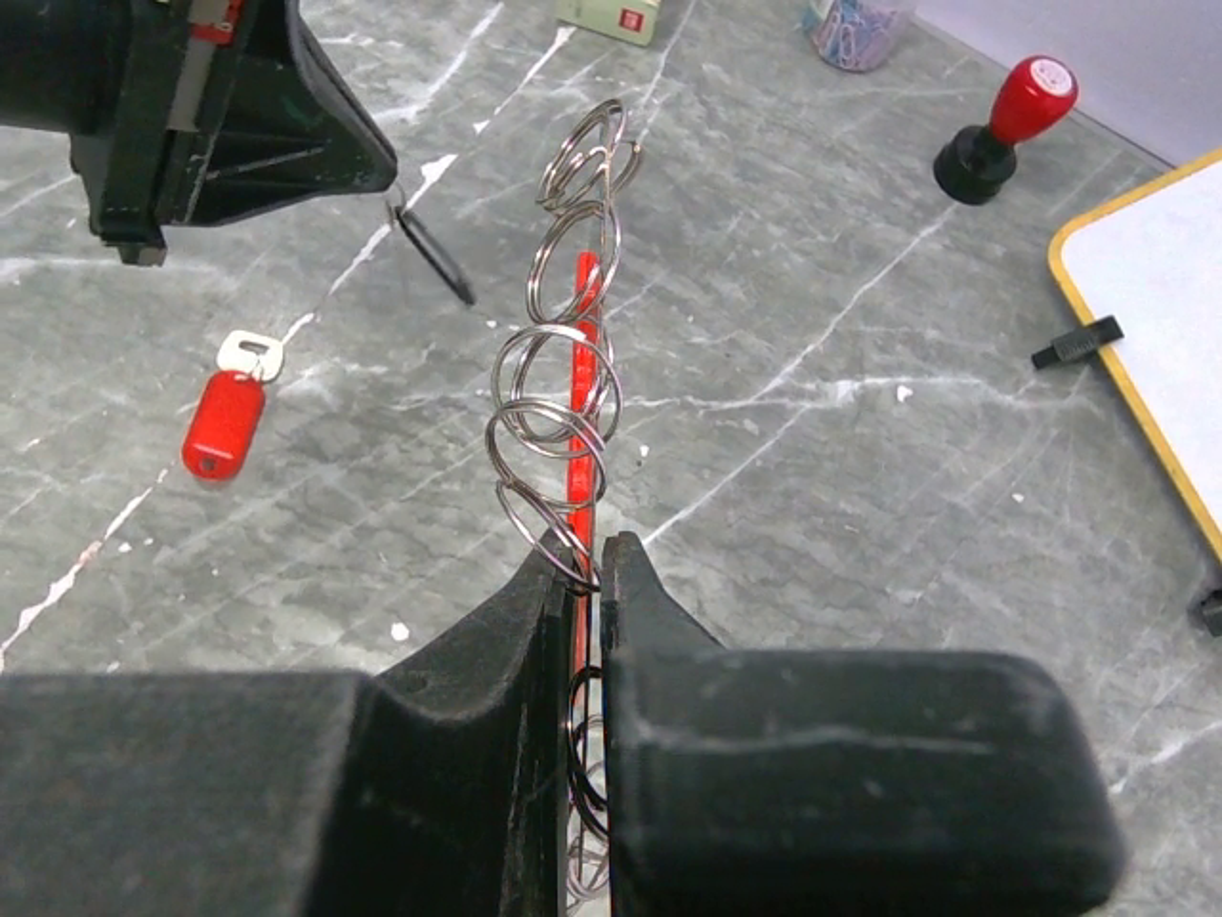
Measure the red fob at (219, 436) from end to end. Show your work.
Real size ~ 4.7 cm
Edge pixels: (203, 478), (245, 374)
Apparent size = sqrt((245 - 203)**2 + (478 - 374)**2) = 112 px
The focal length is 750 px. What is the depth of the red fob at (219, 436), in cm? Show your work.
Distance from the camera = focal length * real size / apparent size = 750 * 4.7 / 112 = 31.5 cm
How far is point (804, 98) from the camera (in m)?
0.440
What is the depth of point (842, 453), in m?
0.363
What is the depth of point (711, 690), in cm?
3.3
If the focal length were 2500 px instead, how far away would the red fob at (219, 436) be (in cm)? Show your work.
Distance from the camera = focal length * real size / apparent size = 2500 * 4.7 / 112 = 104.9 cm
